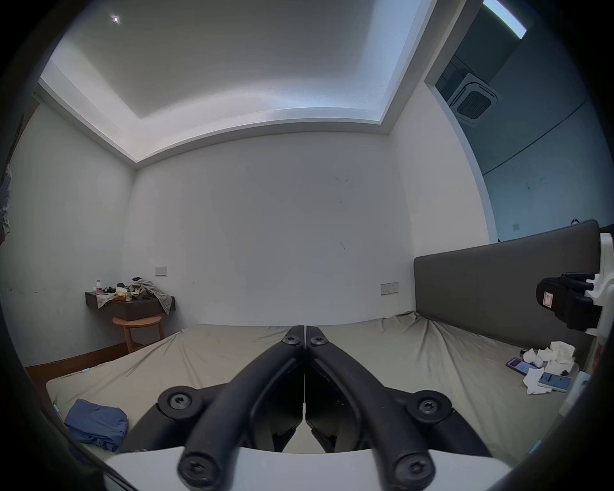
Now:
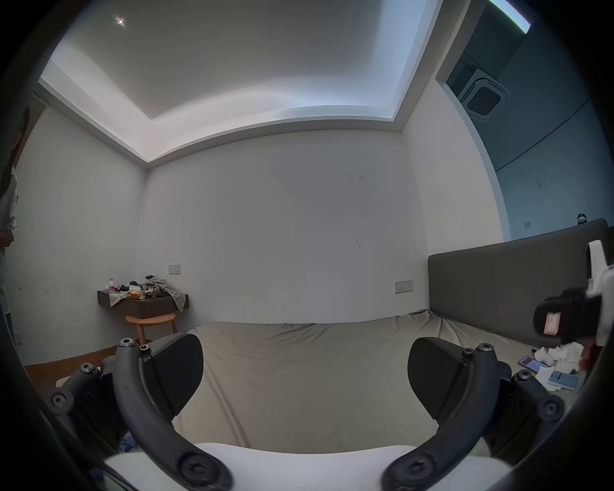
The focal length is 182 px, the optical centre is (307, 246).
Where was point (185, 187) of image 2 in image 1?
[172, 188]
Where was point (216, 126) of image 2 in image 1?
[205, 127]
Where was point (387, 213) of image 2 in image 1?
[373, 216]
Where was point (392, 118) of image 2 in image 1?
[380, 121]
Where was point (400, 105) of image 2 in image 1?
[388, 109]
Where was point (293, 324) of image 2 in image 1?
[279, 326]
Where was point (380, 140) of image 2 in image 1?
[368, 142]
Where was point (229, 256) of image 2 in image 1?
[215, 258]
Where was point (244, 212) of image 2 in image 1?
[230, 213]
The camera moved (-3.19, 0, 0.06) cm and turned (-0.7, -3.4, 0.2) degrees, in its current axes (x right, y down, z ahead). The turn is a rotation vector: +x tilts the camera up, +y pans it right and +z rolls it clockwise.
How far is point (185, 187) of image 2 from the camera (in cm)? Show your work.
Same point in image 1: (172, 188)
Lens distortion: too large to triangulate
Estimated depth ~ 166.6 cm
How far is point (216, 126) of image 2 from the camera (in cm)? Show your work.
Same point in image 1: (205, 127)
Lens distortion: too large to triangulate
Estimated depth ~ 164.3 cm
